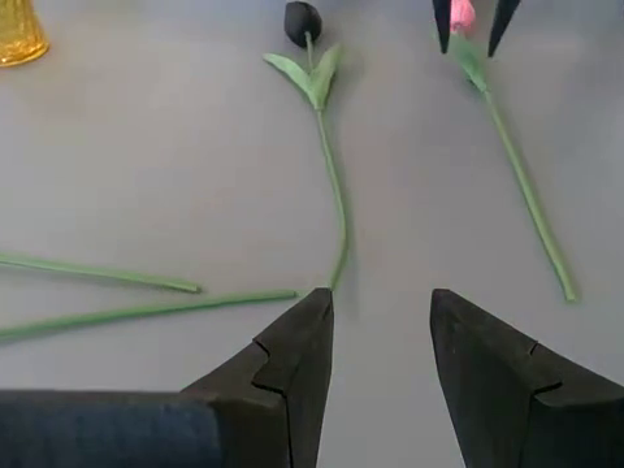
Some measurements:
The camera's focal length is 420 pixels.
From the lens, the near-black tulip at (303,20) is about 38.7cm away.
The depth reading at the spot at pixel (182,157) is 31.0cm.
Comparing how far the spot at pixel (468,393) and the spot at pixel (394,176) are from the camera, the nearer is the spot at pixel (468,393).
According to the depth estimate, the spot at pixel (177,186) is 29.2cm from the camera.
